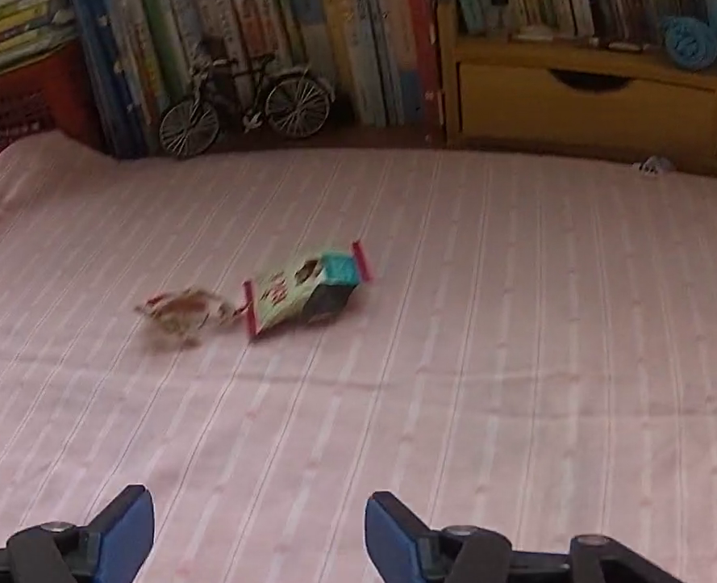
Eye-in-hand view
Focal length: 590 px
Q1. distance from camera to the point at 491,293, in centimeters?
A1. About 38.8 centimeters from the camera.

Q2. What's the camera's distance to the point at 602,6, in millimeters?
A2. Around 487 millimeters.

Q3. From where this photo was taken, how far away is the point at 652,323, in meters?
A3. It's about 0.353 meters away.

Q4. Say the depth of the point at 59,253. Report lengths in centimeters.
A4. It's roughly 48.3 centimeters from the lens.

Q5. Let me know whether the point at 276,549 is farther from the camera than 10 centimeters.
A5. Yes.

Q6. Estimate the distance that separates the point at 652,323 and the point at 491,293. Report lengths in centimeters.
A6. I get 10.9 centimeters.

